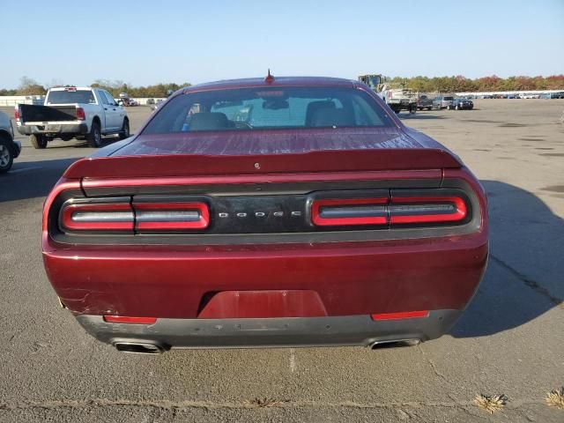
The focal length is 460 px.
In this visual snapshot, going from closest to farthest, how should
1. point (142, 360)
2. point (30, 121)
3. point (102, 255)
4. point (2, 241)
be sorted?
1. point (102, 255)
2. point (142, 360)
3. point (2, 241)
4. point (30, 121)

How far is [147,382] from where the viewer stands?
252 cm

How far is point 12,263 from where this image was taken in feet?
14.4

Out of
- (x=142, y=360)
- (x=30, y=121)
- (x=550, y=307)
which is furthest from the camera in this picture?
(x=30, y=121)

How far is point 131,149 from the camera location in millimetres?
2387

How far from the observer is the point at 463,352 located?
280cm

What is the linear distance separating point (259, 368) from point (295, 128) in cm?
145

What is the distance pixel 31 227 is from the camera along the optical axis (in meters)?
5.66

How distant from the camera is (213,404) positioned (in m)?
2.33

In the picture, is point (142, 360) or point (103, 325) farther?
point (142, 360)

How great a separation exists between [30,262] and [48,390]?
2358 millimetres

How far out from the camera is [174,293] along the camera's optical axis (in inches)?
79.0

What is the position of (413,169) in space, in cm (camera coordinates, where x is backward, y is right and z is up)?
(-202, 58, 18)

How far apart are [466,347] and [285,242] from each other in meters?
1.58

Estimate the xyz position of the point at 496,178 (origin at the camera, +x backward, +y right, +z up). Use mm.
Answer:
(-8531, 3976, 612)

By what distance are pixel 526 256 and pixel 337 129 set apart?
2.74 metres

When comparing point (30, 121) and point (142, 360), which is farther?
point (30, 121)

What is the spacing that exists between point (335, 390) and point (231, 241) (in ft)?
3.43

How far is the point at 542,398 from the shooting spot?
2322 mm

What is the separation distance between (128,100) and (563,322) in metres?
74.1

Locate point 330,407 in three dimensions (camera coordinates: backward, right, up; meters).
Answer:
(-2.29, 0.24, -0.98)

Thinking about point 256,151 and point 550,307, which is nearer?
point 256,151

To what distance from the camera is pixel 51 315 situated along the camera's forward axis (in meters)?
3.34
